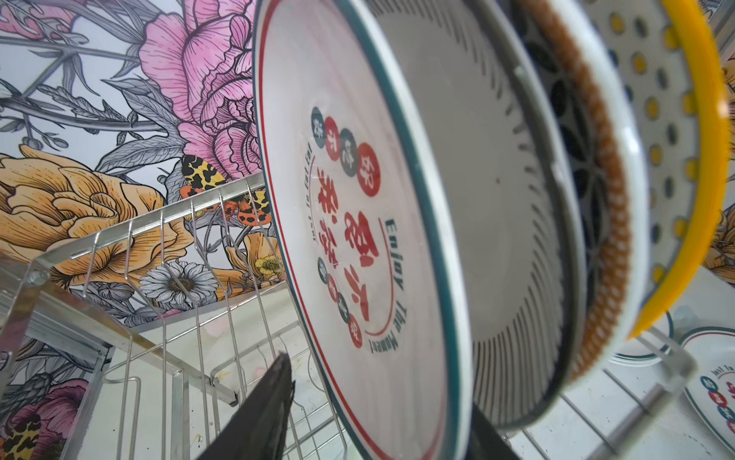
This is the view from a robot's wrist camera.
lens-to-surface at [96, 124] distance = 303 millimetres.
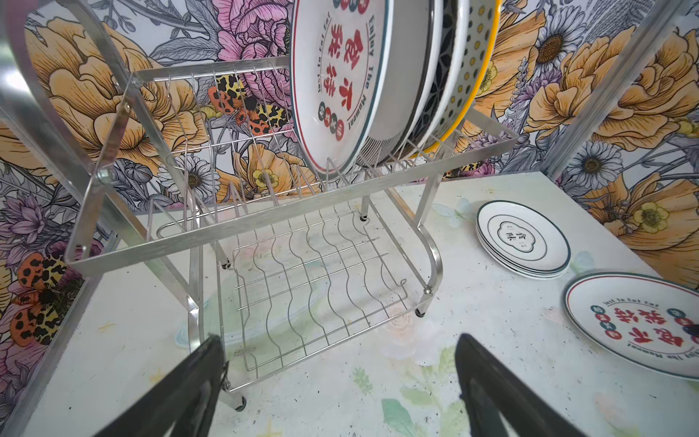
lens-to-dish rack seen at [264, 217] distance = 143 millimetres.
